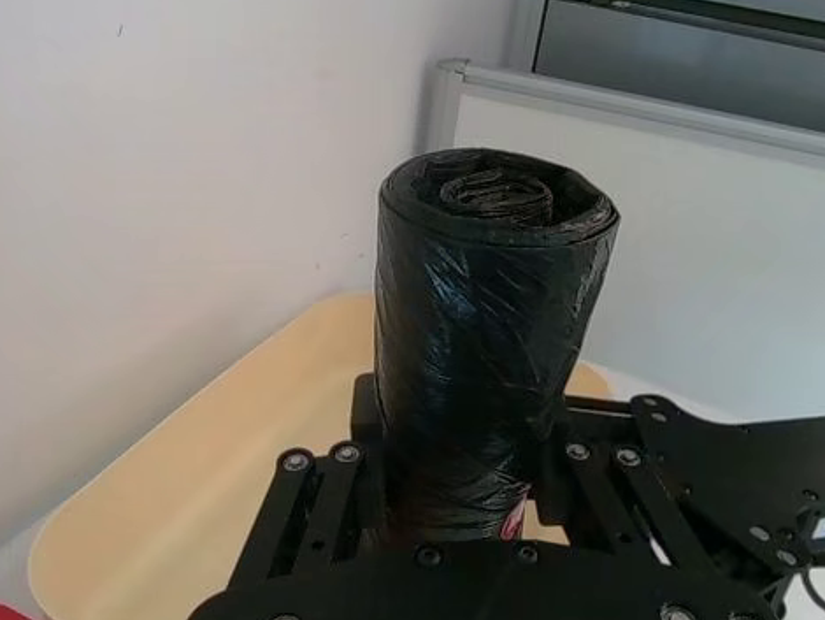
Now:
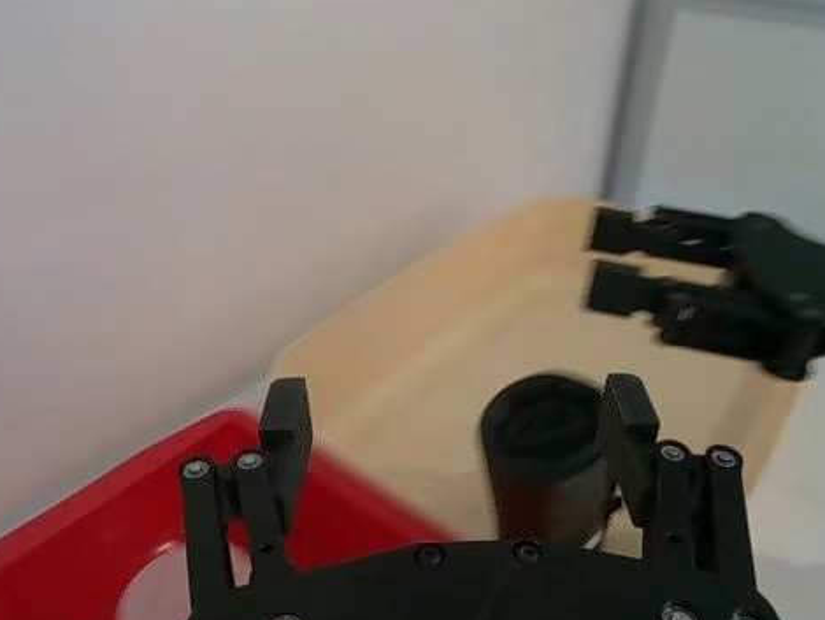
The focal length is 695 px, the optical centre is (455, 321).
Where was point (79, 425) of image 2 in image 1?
out of view
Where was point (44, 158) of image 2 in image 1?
out of view
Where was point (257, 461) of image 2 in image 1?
on the gripper
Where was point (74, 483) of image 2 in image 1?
out of view
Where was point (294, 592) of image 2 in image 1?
on the gripper
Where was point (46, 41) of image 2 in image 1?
out of view
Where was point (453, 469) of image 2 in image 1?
hidden
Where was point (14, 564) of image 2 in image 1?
out of view
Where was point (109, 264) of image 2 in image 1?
out of view
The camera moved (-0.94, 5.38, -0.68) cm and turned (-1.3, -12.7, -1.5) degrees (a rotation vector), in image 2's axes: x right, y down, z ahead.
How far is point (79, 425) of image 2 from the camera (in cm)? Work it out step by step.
Match in image 1: out of view, so can't triangulate
Depth by eye ≈ 37.9 cm
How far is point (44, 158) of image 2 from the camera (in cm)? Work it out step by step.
Match in image 1: out of view, so can't triangulate
Depth by eye ≈ 31.3 cm
